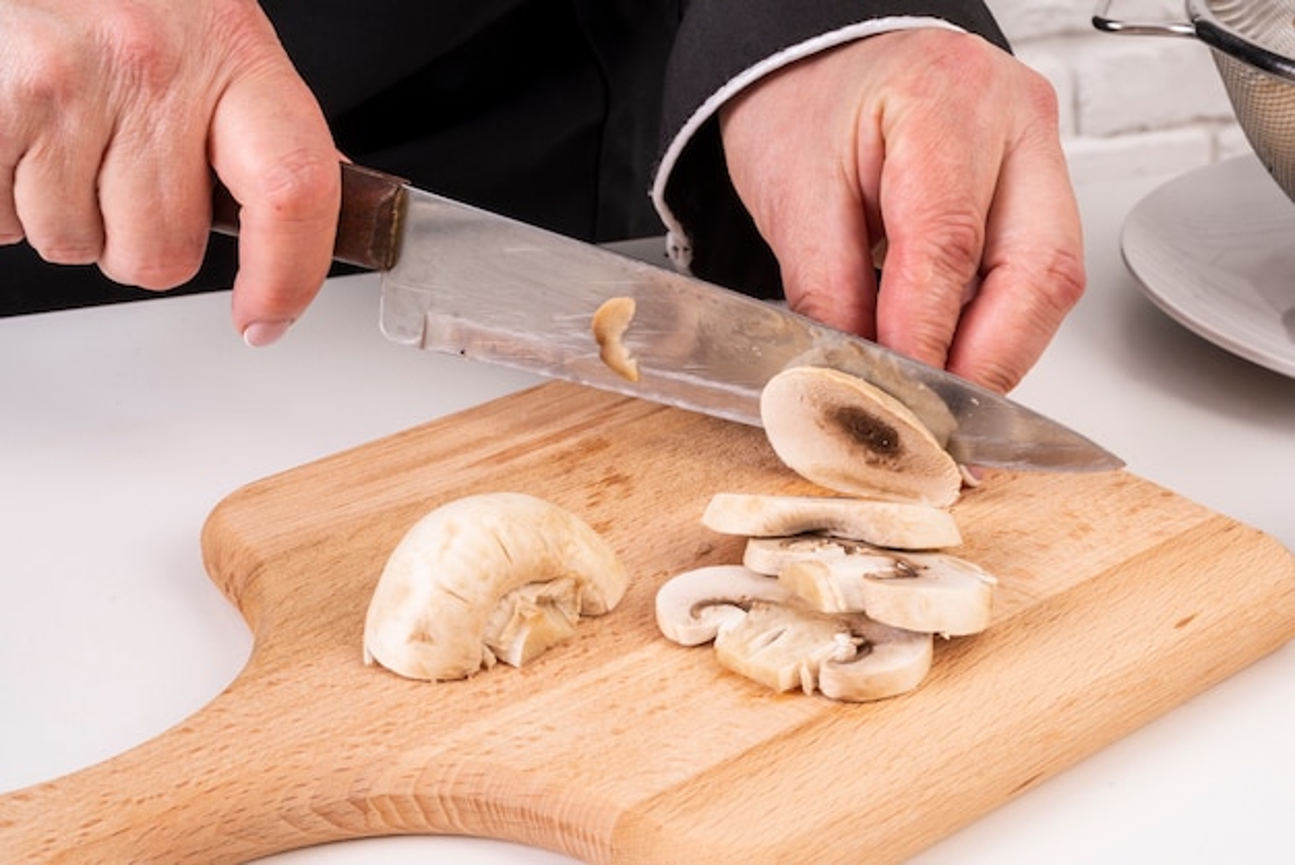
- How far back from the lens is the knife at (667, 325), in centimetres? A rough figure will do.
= 66
